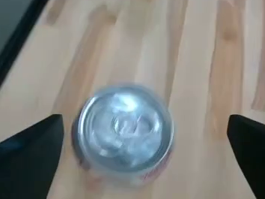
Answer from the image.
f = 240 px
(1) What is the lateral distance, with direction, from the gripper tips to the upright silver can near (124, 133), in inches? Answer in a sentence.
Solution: Seen from the wrist camera, the upright silver can near (124, 133) is offset from the fingertips by 0.5 inches left.
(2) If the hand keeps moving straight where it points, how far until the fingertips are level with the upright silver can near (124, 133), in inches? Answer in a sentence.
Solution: Moving straight along its axis, the tool tip reaches the level of the upright silver can near (124, 133) after 1.0 inches.
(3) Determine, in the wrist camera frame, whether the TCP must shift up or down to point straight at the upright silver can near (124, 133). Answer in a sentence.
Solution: In my own camera frame, to point at the upright silver can near (124, 133) I have to go down.
